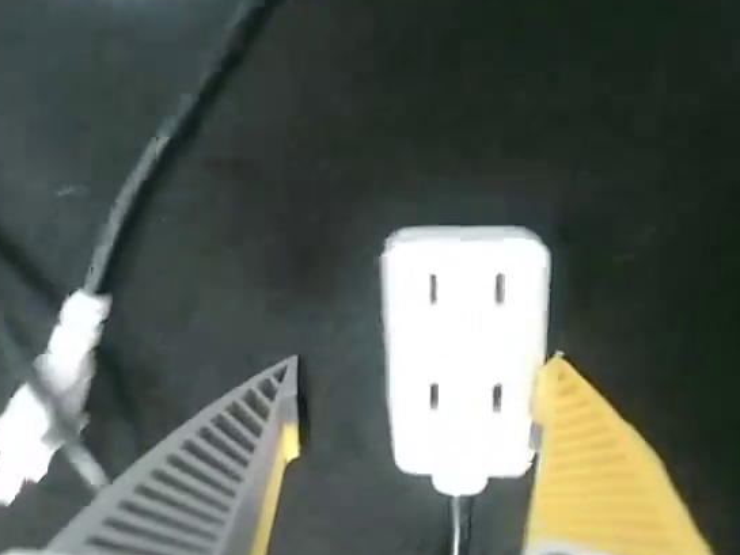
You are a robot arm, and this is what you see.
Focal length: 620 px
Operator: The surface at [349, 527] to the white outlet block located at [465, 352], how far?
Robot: They're about 6.2 cm apart.
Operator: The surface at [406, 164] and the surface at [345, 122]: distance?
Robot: I get 1.5 cm.
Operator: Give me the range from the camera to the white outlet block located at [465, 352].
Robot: Close to 11.9 cm.
